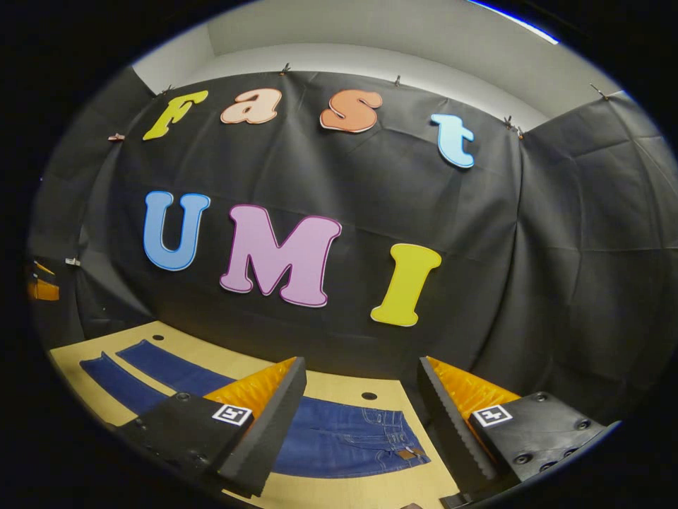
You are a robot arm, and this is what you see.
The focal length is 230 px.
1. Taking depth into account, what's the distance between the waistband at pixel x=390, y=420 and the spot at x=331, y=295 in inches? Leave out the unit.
18.4
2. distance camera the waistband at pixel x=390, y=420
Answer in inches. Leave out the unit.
18.1
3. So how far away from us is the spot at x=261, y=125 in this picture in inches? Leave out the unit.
24.5
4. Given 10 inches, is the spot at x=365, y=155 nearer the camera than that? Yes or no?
No.
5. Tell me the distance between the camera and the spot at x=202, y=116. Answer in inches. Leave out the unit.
23.5
